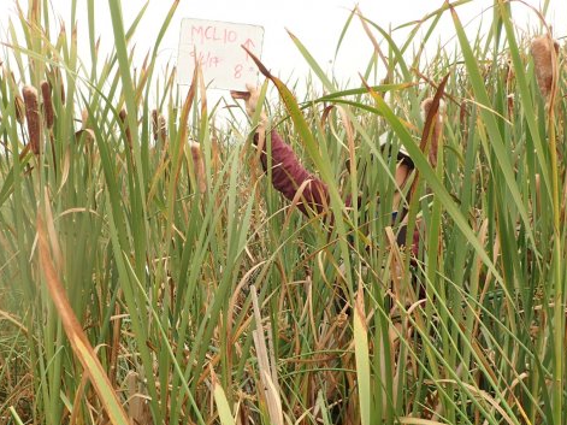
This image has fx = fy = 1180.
The scene depth at the brown cattail seed head at [33, 118] is 3.0 meters.
